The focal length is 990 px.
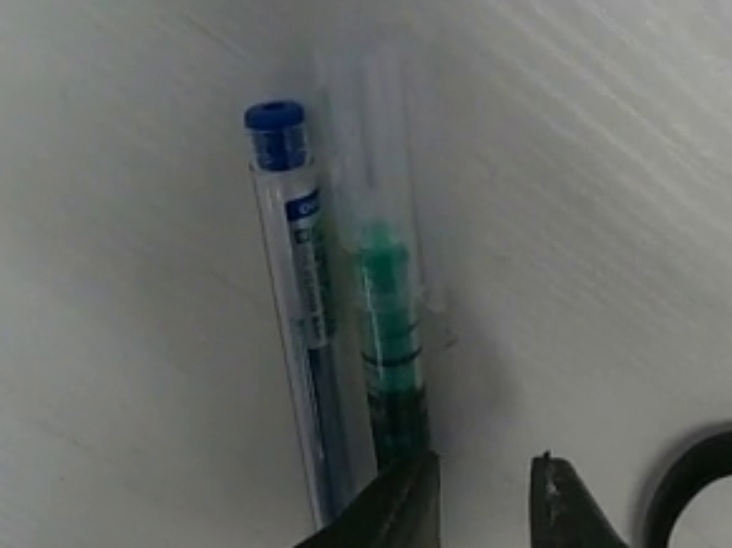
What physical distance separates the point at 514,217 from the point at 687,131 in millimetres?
29

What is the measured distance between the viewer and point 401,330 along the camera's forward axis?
157mm

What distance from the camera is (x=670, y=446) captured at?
168 millimetres

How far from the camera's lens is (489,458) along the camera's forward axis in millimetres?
174

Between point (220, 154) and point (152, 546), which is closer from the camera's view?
point (220, 154)

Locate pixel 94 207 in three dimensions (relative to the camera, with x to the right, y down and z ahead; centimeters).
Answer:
(-4.1, -1.0, 16.0)

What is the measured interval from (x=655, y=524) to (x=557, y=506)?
0.067m

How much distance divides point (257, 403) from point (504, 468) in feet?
0.148

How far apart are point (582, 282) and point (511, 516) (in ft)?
0.168

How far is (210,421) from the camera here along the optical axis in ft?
0.584

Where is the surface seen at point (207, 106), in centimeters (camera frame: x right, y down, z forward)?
(-2.2, -2.4, 15.0)

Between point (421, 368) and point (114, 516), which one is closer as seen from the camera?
point (421, 368)

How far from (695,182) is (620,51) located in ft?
0.076

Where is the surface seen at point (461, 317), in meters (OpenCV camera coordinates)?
(0.016, 0.007, 0.161)

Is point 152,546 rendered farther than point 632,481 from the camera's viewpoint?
Yes

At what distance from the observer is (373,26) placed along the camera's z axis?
14.1 centimetres

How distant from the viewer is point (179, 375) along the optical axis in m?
0.174

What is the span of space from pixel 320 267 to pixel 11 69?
0.168 feet

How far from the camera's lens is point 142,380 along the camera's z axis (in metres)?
0.175

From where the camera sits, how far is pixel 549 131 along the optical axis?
144 millimetres

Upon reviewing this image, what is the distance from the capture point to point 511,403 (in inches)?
6.61
